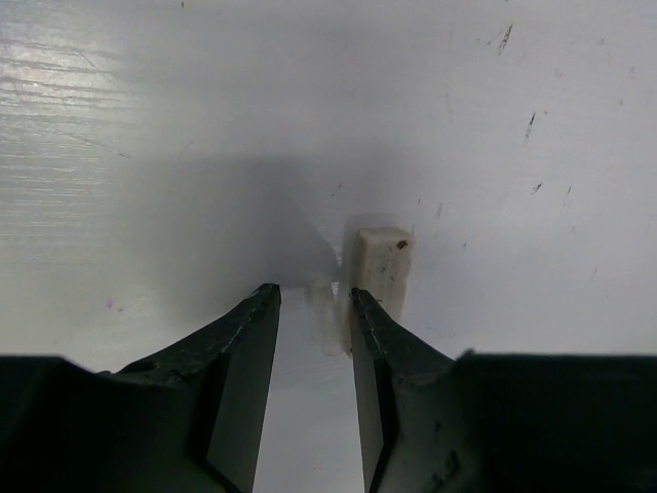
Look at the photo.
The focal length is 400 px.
Q: From the camera's viewpoint, is point (512, 155) closer in than point (470, 36)? True or false?
A: False.
Q: Of point (509, 206) and point (119, 357), which sits deeper in the scene? Answer in a sentence.
A: When point (509, 206) and point (119, 357) are compared by camera distance, the farther is point (509, 206).
Q: Estimate how far point (512, 155) lies from point (325, 293) in the physical scene. Answer in a sentence.
A: Measured in 3D, the distance from point (325, 293) to point (512, 155) is 9.5 centimetres.
Q: Is point (16, 105) more than 16 centimetres from where the picture was taken? True or false?
A: False.
Q: Estimate the camera's range to point (325, 293). Answer in a sentence.
A: The estimated depth of point (325, 293) from the camera is 15.8 centimetres.
Q: Range to point (456, 225)? Answer in a sentence.
A: The distance between the lens and point (456, 225) is 16.8 centimetres.
Q: How far is it from point (470, 36) over to point (456, 225)? Answer in a sentence.
A: The actual distance between point (470, 36) and point (456, 225) is close to 7.0 centimetres.
